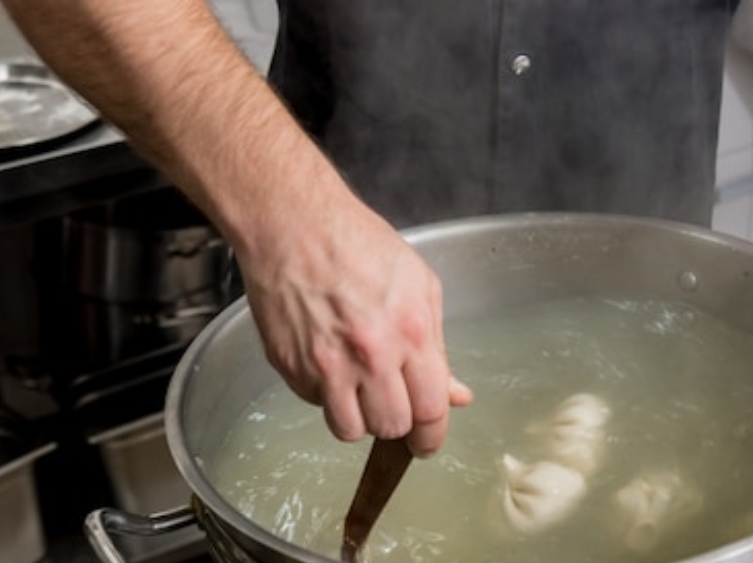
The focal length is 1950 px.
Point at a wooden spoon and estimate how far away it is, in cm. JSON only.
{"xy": [374, 493], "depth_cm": 105.5}
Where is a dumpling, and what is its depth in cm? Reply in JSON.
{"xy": [539, 493], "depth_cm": 117.0}
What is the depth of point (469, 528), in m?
1.178
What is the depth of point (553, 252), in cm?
123.6
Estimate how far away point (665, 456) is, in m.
1.226
